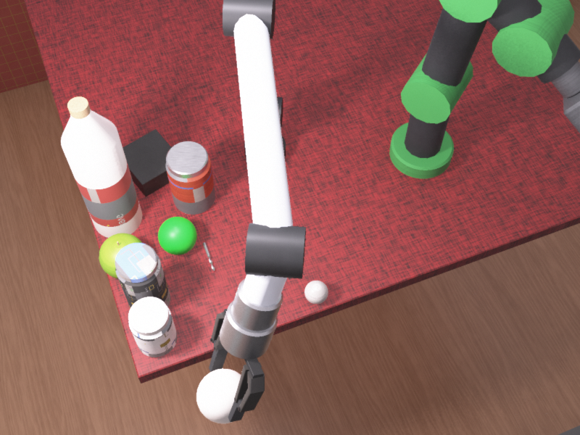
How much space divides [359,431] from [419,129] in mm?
914

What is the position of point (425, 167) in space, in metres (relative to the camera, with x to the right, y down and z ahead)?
(0.249, -0.093, 1.387)

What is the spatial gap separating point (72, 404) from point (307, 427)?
0.611m

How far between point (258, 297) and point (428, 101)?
53.6 centimetres

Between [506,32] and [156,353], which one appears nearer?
[506,32]

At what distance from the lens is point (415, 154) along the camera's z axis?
54.95 inches

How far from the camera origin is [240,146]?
145.6cm

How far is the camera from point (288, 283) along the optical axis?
51.02 inches

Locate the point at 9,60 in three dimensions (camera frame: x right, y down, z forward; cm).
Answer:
(-90.7, -50.7, 242.9)

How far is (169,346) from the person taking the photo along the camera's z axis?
1206mm

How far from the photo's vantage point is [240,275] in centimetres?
130.5

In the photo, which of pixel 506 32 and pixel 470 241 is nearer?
pixel 506 32

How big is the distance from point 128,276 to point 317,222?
377 mm

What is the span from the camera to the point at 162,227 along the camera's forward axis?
1291 millimetres

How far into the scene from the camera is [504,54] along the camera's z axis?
3.671ft

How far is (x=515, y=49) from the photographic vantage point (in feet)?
3.613

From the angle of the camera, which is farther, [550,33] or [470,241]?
[470,241]
